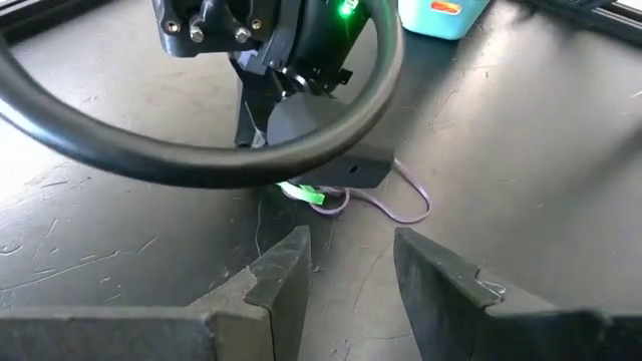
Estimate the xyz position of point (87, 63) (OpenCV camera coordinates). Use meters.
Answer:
(-0.218, -0.111, 0.296)

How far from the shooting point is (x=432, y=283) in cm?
7.6

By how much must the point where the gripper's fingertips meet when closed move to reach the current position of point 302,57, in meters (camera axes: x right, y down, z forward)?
(-0.022, -0.089, 0.069)

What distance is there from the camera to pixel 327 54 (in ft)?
0.59

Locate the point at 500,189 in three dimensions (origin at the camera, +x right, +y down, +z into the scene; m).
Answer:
(0.151, 0.005, 0.277)

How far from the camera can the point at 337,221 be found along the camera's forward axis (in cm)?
24.1

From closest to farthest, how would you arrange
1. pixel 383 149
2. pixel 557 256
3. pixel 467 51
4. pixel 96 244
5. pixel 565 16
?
pixel 383 149 < pixel 96 244 < pixel 557 256 < pixel 467 51 < pixel 565 16

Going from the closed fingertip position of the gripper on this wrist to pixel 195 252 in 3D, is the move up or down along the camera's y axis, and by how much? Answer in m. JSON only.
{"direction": "down", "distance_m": 0.026}

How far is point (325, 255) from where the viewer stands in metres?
0.23

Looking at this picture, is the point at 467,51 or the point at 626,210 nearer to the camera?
the point at 626,210

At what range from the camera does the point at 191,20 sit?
0.477 feet

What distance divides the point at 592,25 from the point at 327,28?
0.51 m

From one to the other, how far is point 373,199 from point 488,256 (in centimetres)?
9.4

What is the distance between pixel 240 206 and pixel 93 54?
220mm

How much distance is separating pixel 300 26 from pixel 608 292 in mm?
283

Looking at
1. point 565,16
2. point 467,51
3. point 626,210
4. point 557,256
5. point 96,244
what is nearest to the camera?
point 96,244

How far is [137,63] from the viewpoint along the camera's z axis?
1.000ft

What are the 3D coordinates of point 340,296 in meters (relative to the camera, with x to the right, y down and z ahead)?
(0.011, 0.073, 0.211)

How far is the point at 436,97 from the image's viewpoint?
334 mm

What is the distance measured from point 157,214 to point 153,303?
0.200 ft

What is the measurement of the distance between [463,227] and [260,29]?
0.20 meters

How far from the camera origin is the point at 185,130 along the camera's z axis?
0.27m

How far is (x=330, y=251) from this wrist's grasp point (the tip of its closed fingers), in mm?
121

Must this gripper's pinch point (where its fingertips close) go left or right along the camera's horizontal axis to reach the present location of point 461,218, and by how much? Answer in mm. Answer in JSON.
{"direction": "right", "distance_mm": 99}

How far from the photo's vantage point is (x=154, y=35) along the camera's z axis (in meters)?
0.33

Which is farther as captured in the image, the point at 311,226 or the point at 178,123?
the point at 178,123

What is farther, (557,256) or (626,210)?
(626,210)
